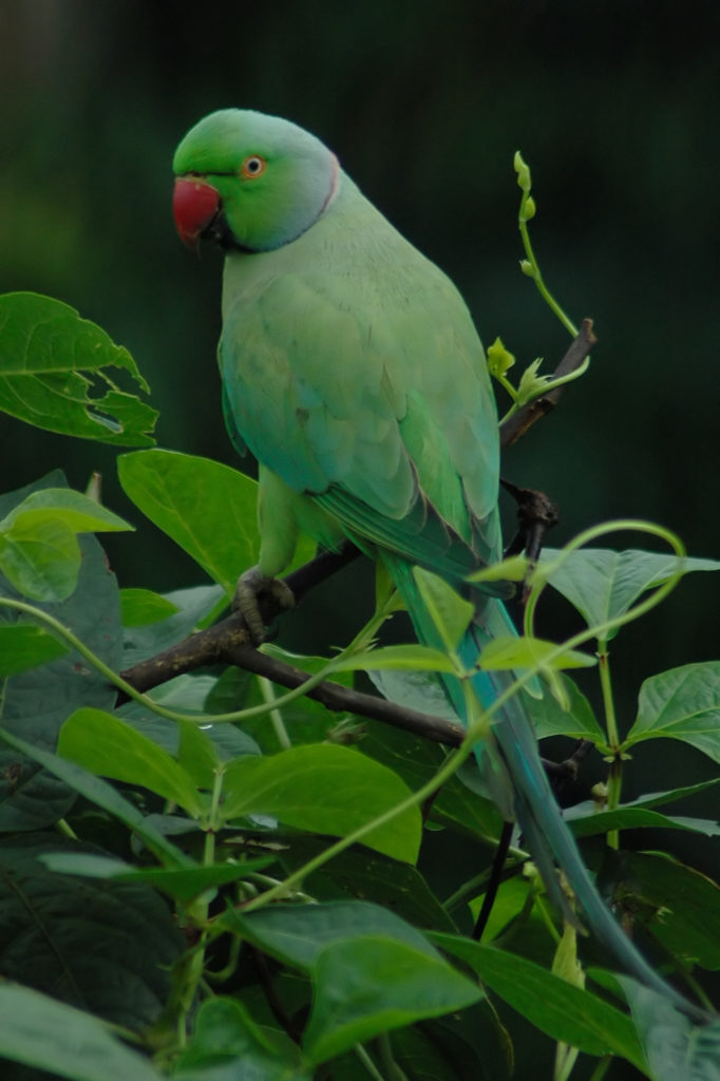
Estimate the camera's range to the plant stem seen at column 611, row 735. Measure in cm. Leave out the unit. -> 79.7
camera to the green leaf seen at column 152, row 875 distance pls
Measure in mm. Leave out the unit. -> 600
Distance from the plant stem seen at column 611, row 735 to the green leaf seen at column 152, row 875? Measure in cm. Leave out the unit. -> 26.0
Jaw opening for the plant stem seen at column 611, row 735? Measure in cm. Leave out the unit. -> 0.4
